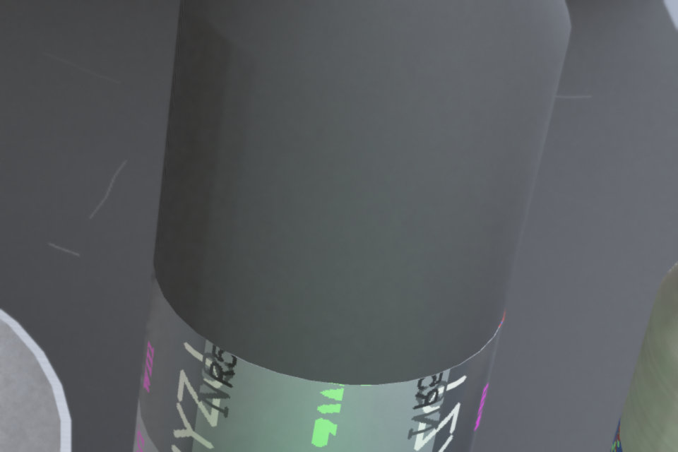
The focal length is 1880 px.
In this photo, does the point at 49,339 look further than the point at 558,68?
Yes

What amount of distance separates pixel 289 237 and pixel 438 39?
0.056m

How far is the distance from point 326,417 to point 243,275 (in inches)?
1.60

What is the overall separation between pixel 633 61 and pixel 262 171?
54.0 centimetres

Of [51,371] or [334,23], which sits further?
[51,371]

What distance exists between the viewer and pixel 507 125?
40.4cm

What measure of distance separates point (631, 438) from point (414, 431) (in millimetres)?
52

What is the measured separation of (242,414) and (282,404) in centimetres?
1.1

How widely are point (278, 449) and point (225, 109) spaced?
0.087 metres

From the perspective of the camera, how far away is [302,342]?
0.424 metres

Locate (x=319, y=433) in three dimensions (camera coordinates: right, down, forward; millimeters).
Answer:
(-5, 48, 438)

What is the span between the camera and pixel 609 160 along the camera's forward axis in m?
0.834

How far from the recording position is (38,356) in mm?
577

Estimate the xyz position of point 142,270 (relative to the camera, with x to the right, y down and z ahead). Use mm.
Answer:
(-75, 17, 718)

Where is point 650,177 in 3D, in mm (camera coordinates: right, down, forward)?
(137, -21, 827)

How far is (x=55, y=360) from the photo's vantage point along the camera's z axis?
66.6 centimetres

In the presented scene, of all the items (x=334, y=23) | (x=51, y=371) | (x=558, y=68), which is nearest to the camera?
(x=334, y=23)

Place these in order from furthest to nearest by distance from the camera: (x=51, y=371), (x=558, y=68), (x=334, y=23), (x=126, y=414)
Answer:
1. (x=126, y=414)
2. (x=51, y=371)
3. (x=558, y=68)
4. (x=334, y=23)

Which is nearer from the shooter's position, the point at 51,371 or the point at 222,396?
the point at 222,396

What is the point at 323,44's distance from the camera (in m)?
0.386

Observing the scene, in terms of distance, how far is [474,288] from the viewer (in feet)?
1.407

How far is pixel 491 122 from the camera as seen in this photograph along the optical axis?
0.399 meters

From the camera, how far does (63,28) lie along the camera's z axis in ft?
2.834
